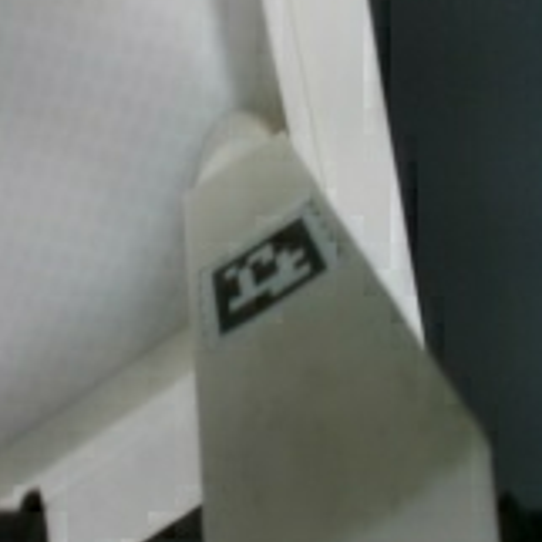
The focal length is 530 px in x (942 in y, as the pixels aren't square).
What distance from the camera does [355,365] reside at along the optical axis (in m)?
0.075

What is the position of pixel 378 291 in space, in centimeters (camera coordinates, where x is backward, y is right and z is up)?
(-8.5, 1.7, -0.2)

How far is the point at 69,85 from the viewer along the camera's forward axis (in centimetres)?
17.6

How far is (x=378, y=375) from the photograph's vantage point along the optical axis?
72mm

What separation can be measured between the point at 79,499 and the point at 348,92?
0.116 metres

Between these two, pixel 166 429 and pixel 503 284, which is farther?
pixel 503 284

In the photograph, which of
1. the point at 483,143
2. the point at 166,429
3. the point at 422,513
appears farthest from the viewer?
the point at 483,143

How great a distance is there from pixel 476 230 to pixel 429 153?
26mm

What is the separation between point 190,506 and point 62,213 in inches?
2.88

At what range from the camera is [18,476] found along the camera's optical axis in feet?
0.591

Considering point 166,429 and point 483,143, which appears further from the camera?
point 483,143

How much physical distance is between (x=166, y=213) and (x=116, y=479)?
54 millimetres

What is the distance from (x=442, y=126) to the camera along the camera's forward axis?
0.636ft

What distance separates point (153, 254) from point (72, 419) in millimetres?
45

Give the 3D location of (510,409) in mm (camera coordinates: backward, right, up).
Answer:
(-219, 94, -31)

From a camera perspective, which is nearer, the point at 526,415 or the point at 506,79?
the point at 506,79

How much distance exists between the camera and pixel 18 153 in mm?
179

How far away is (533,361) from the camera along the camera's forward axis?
21.5 centimetres

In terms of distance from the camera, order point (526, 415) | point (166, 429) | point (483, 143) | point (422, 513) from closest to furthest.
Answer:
1. point (422, 513)
2. point (166, 429)
3. point (483, 143)
4. point (526, 415)

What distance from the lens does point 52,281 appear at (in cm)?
18.8

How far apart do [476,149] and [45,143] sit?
0.152 m

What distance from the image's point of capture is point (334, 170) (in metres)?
0.163

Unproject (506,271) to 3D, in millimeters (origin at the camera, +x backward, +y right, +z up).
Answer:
(-207, 88, 0)
